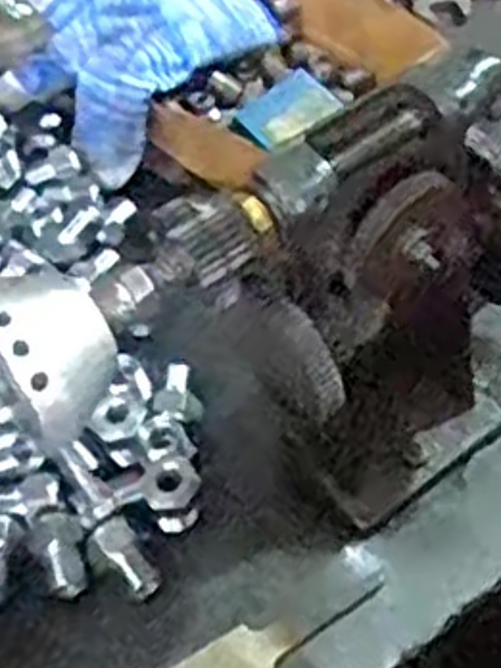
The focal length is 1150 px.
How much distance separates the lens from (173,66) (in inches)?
22.88

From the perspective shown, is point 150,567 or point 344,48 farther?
point 344,48

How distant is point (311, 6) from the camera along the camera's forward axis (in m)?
0.637

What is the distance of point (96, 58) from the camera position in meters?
0.579

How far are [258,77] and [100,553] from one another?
0.286 metres

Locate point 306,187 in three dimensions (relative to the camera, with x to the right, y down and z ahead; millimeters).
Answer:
(17, -46, 354)

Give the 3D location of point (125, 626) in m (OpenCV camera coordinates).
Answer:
(-0.048, 0.111, 0.455)

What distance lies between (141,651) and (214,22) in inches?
12.89

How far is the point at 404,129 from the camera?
1.251 feet

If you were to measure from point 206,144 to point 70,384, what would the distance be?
0.871ft

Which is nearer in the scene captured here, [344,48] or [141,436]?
[141,436]

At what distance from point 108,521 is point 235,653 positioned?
0.228 feet

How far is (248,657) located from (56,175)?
0.266m

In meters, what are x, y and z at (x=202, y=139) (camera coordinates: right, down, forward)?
(-0.024, -0.096, 0.557)

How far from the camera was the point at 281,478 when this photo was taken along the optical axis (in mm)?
473

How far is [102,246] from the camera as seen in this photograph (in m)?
0.554

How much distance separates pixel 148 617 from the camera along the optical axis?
1.496 ft

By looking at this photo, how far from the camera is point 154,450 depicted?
475 mm

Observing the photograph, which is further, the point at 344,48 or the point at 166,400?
the point at 344,48

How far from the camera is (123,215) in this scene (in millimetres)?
565
